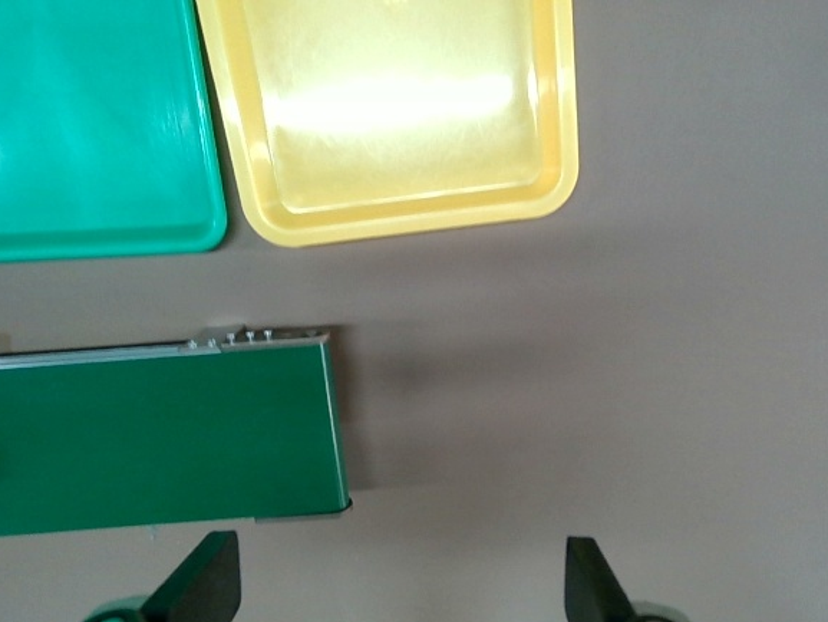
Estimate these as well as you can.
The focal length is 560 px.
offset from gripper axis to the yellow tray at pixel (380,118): Left: 37 mm, up: 208 mm.
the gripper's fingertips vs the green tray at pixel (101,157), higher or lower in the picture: Lower.
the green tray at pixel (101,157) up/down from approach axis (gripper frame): Up: 179 mm.
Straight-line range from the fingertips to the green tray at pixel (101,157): 440 mm.
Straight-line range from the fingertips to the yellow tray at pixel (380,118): 369 mm.
